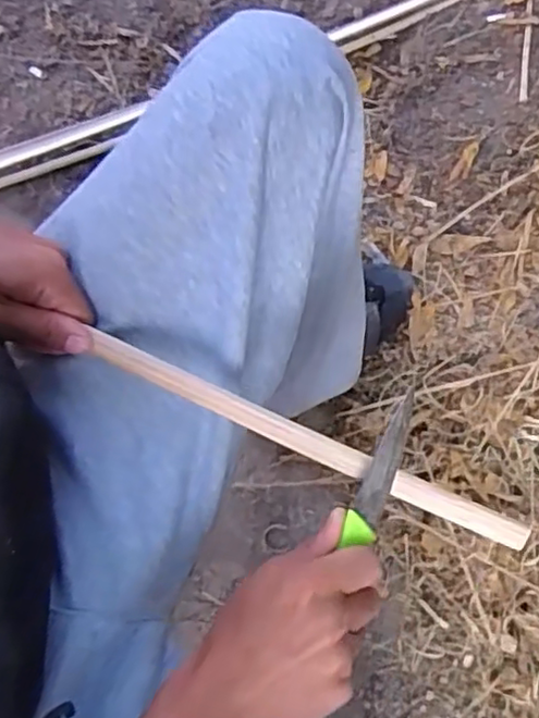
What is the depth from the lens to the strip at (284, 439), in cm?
43.1
